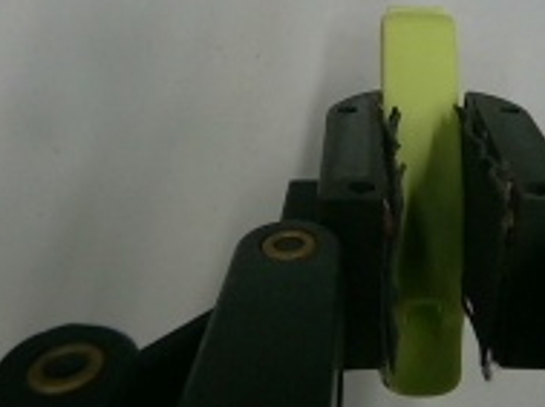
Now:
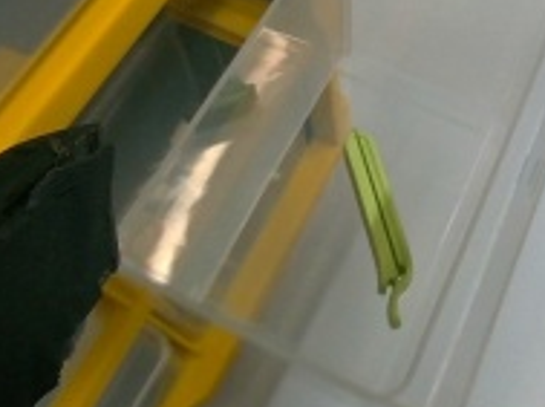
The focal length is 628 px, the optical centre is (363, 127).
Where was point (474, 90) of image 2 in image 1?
out of view
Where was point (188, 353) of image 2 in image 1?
out of view
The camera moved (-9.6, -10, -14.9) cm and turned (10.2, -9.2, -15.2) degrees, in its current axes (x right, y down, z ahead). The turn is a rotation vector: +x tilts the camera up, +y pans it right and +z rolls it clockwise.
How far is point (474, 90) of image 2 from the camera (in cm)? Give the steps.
Match in image 1: out of view, so can't triangulate
Depth ≈ 22.1 cm
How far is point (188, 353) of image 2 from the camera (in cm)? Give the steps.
Match in image 1: out of view, so can't triangulate
Depth ≈ 27.8 cm
